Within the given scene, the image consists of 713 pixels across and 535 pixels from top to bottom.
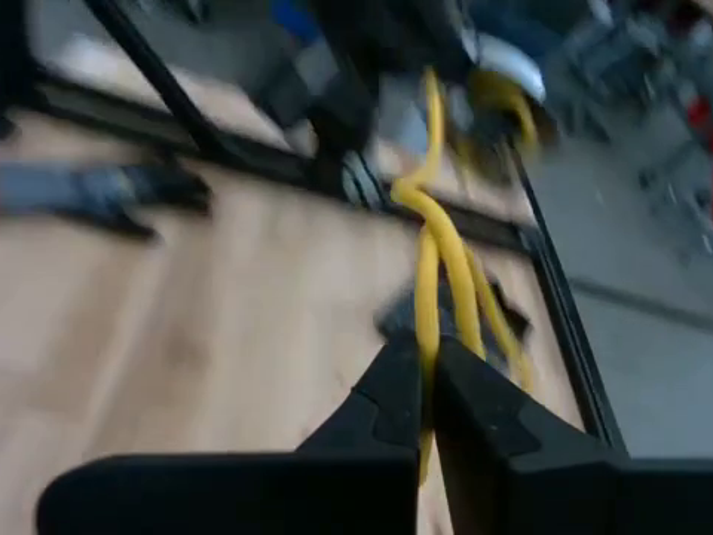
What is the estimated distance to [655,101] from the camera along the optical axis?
385.7cm

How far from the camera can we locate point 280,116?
0.280 meters

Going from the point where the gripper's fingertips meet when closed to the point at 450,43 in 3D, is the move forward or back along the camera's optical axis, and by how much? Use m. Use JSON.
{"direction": "forward", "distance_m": 0.140}

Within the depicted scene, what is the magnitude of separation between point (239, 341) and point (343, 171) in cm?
29.0

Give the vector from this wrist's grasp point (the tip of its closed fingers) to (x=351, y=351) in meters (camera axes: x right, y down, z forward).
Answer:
(-0.021, 0.072, 0.418)

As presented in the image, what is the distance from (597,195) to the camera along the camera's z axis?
2.778 meters

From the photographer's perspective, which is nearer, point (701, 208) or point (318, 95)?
point (318, 95)

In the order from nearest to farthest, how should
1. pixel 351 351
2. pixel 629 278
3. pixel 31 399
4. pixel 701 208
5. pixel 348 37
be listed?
pixel 348 37 → pixel 31 399 → pixel 351 351 → pixel 629 278 → pixel 701 208

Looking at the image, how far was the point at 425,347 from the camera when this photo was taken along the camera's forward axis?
9.6 cm

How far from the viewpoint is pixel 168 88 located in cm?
55.0

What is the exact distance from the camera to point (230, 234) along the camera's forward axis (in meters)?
0.569

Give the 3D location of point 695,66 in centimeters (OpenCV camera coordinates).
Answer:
(217.1, -128.8, 294.9)

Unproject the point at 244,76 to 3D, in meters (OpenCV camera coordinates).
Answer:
(-0.488, -0.836, 2.137)

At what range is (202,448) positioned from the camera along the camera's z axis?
410mm

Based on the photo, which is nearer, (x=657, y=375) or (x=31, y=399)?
(x=31, y=399)

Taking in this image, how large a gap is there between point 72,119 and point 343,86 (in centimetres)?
45.0

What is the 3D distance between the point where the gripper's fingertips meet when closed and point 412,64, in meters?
0.201

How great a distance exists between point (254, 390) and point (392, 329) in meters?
0.169

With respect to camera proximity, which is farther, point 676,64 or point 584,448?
point 676,64

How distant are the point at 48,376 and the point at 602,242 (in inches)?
101.05

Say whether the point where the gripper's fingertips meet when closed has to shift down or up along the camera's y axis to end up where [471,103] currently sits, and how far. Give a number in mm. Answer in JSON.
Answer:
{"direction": "up", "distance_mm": 110}

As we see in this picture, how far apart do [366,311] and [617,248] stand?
92.14 inches

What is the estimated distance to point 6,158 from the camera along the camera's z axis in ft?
1.614

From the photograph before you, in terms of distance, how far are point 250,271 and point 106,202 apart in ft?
0.537

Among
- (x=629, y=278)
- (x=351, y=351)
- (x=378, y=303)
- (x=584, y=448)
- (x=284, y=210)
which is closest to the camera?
(x=584, y=448)

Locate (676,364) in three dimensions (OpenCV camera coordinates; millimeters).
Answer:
(1402, 426, 2021)

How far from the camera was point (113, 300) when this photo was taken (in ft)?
1.525
